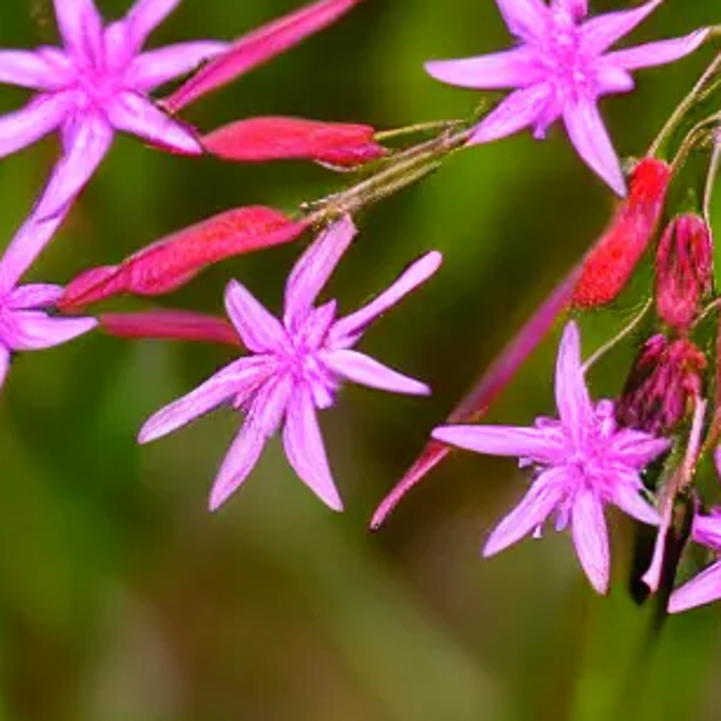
> Along the viewing direction, how far away is the surface at (123,118) in inches? Roughly is fine.
6
> Please report the distance between the lens and the surface at (677,266). Measure in inches. Roughly is fine.
6
> Tell me the distance from the viewpoint to the unopened bud at (294,142). Measure in inches. Roughly is fine.
6
